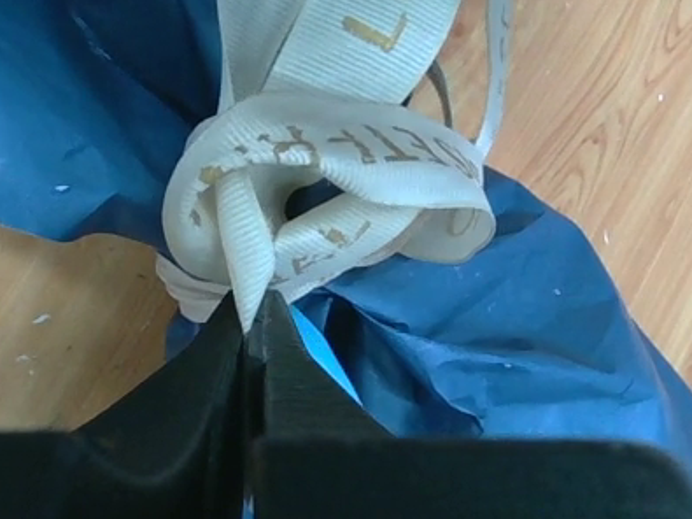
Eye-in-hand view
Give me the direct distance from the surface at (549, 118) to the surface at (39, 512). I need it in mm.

280 millimetres

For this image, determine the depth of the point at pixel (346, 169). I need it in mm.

123 millimetres

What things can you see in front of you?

I can see a knotted pale ribbon with gold lettering, crinkled blue material, a wood-patterned surface and my dark gripper fingers.

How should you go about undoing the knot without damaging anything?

Pull gently on the loose end a little at a time, taking care not to tear the thin crinkled material underneath.

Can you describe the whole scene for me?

A pale ribbed ribbon with gold lettering is tied in a knot around gathered blue material, which spreads out on both sides. It all rests on a light brown surface with a wood grain pattern and a few small white specks. My dark gripper fingers come up from the bottom, with their tips at the end of the ribbon.

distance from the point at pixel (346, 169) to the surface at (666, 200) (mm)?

274 millimetres

